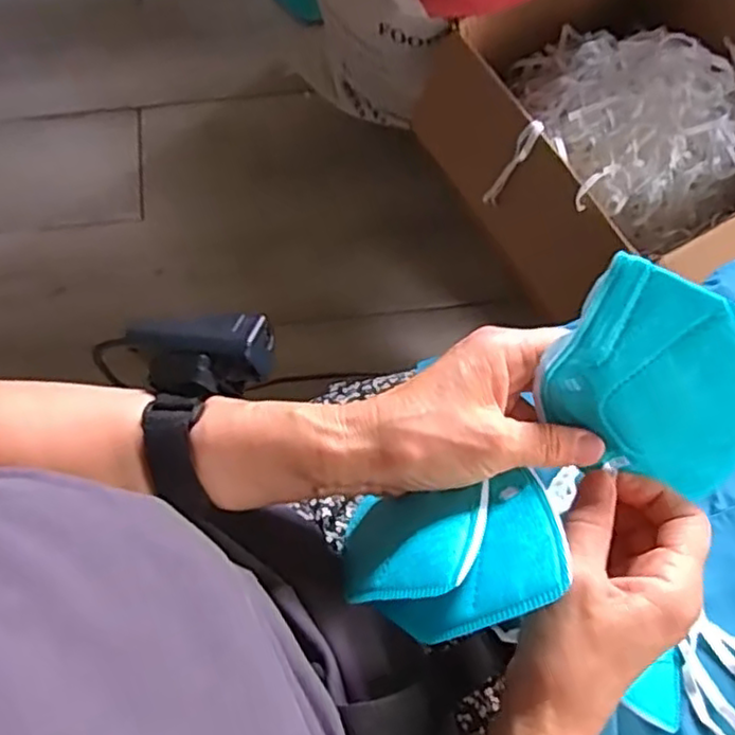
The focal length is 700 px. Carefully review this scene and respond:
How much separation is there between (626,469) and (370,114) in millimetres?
908

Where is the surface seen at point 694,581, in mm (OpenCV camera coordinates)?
(147, 96, 296)

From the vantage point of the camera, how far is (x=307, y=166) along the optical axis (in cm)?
112.4

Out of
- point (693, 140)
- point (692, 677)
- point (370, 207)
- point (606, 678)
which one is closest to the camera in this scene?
point (606, 678)

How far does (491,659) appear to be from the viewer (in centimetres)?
37.0

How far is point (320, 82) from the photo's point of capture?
1.17 metres

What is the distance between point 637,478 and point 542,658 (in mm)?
101

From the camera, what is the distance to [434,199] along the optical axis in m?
1.06

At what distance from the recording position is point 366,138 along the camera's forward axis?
1118mm

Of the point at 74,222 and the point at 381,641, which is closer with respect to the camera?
the point at 381,641

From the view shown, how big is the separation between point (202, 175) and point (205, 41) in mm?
240

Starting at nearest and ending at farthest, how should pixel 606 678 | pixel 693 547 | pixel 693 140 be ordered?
1. pixel 606 678
2. pixel 693 547
3. pixel 693 140

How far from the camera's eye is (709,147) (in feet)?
2.35

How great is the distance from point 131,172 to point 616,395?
3.294 ft

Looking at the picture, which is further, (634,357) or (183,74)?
(183,74)

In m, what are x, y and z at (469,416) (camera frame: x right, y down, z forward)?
(0.047, 0.023, 0.313)

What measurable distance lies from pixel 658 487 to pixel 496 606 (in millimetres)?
106

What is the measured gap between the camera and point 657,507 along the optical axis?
12.82 inches

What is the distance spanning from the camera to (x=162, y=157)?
115.2cm

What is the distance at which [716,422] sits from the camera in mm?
321

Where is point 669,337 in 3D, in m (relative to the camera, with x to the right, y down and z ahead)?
(0.135, -0.013, 0.304)

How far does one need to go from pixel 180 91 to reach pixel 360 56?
0.38 meters

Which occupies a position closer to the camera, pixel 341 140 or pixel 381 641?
pixel 381 641
